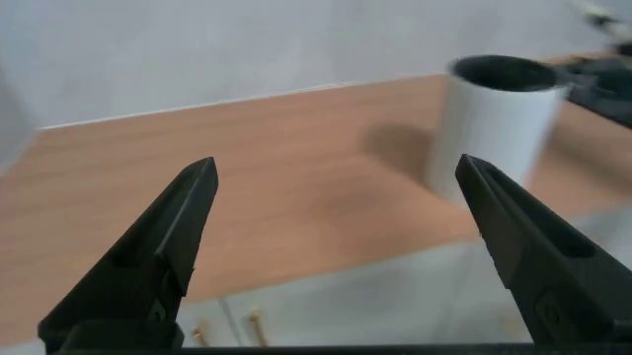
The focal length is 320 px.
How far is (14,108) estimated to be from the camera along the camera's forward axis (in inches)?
28.03

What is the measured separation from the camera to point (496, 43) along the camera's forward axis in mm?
978

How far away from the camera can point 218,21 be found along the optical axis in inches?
29.23

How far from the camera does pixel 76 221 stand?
20.57 inches

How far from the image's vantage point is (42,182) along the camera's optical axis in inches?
24.01

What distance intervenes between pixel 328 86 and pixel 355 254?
1.977 feet

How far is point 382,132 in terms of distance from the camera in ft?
2.33

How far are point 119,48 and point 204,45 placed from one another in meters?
0.19

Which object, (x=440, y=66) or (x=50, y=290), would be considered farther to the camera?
(x=440, y=66)

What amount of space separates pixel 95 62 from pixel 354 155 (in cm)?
63.5

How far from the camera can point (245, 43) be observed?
2.588ft

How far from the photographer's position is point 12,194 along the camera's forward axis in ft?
1.92

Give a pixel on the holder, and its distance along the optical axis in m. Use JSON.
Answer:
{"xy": [490, 128], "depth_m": 0.424}

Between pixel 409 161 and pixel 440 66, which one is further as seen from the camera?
pixel 440 66

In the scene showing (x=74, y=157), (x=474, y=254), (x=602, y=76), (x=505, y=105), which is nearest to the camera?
(x=505, y=105)

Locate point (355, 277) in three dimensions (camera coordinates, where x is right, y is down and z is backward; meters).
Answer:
(0.060, 0.144, -0.484)

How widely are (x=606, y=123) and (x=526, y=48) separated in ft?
1.40

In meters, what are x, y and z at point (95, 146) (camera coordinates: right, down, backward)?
(-0.496, -0.081, -0.710)
